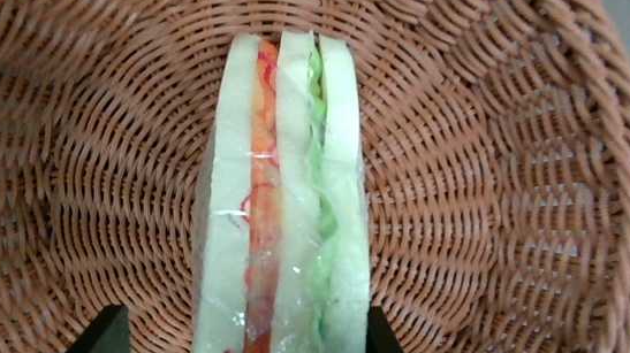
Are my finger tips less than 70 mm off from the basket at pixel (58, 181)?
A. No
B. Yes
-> A.
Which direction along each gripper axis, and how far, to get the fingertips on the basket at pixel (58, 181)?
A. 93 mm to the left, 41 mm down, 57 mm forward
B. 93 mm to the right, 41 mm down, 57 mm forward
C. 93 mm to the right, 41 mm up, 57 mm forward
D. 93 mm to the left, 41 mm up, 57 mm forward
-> D.
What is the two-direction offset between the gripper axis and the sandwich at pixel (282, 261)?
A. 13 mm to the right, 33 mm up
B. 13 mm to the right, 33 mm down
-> A.
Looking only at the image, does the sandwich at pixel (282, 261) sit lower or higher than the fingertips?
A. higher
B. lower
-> A.
